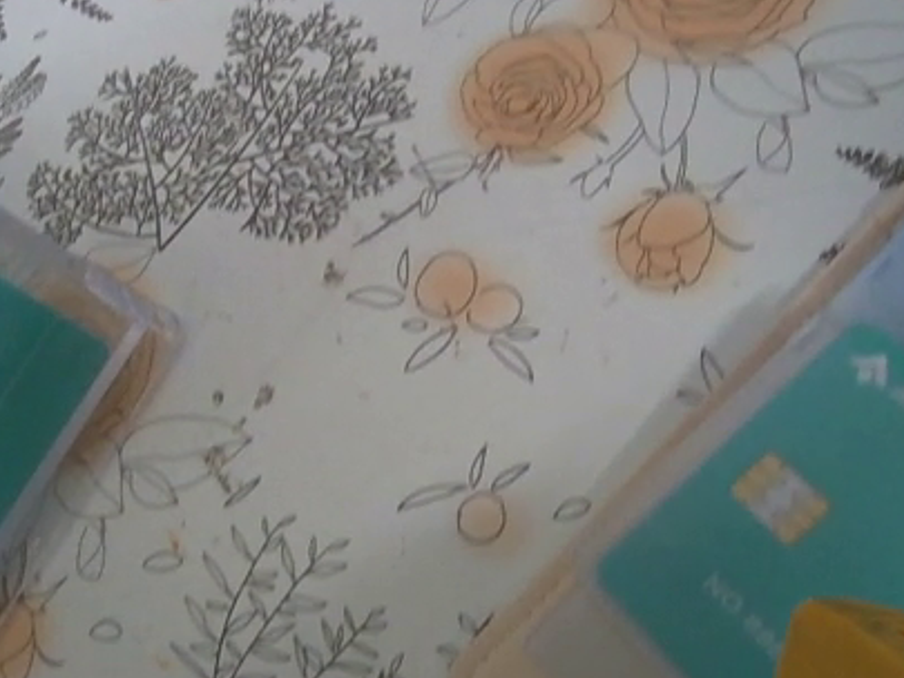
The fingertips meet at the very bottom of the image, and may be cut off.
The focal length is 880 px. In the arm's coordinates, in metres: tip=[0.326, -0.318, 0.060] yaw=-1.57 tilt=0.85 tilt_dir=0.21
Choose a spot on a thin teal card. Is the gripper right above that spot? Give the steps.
Thin teal card: at (871, 485)
Where the gripper would land: (433, 658)
Offset right in the picture ≈ 0.065 m
Offset up in the picture ≈ 0.021 m
Picture right, in the arm's axes = (cos(yaw), sin(yaw)) = (cos(-1.57), sin(-1.57)) = (0.001, -1.000)
Picture up, in the arm's axes = (-sin(yaw), cos(yaw)) = (1.000, 0.001)
Move = offset right × picture right + offset up × picture up = 0.065 × (0.001, -1.000) + 0.021 × (1.000, 0.001) = (0.021, -0.065) m
New position = tip + move = (0.326, -0.318) + (0.021, -0.065) = (0.347, -0.383) m
Distance to move = √(0.021² + (-0.065)²) = 0.068 m
Lined up (within 0.02 m)? 0.068 ≥ 0.02, so no
